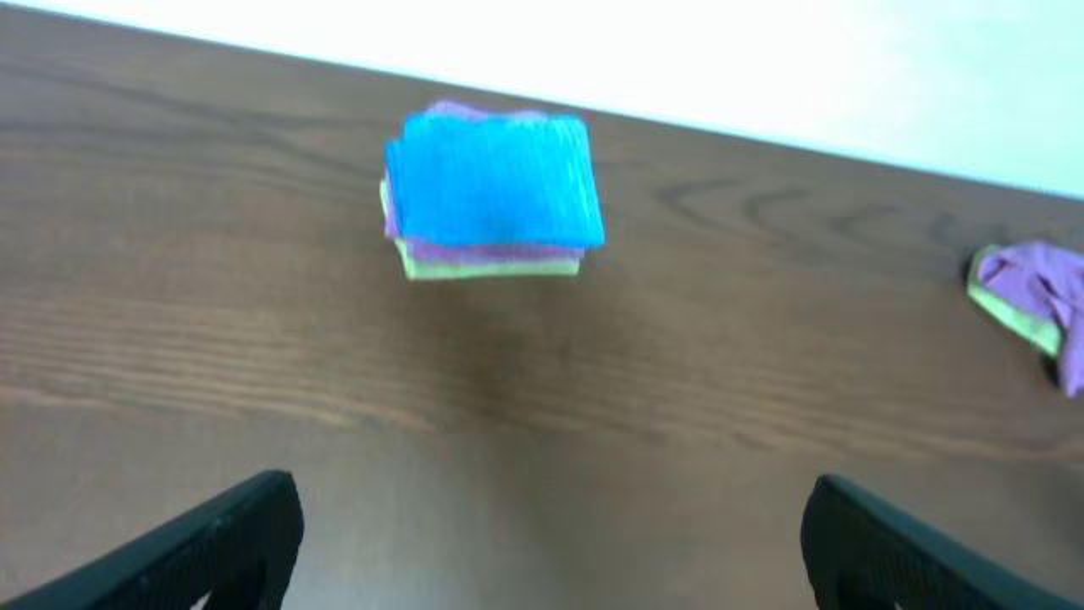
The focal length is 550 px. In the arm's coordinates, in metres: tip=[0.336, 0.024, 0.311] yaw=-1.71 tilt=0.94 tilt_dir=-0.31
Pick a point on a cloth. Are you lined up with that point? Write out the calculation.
Cloth: at (492, 177)
Spot straight below the gripper: (437, 560)
Error right in the image: about 0.013 m
Error up in the image: about 0.267 m
Image right, in the arm's axes = (cos(yaw), sin(yaw)) = (cos(-1.71), sin(-1.71)) = (-0.139, -0.990)
Image up, in the arm's axes = (-sin(yaw), cos(yaw)) = (0.990, -0.139)
Move = error right * image right + error up * image up = 0.013 * (-0.139, -0.990) + 0.267 * (0.990, -0.139) = (0.263, -0.050) m
Goal = tip + move = (0.336, 0.024) + (0.263, -0.050) = (0.599, -0.026) m
Length of the move = sqrt(0.263^2 + (-0.050)^2) = 0.268 m
Lined up (within 0.02 m)? 0.268 >= 0.02, so no
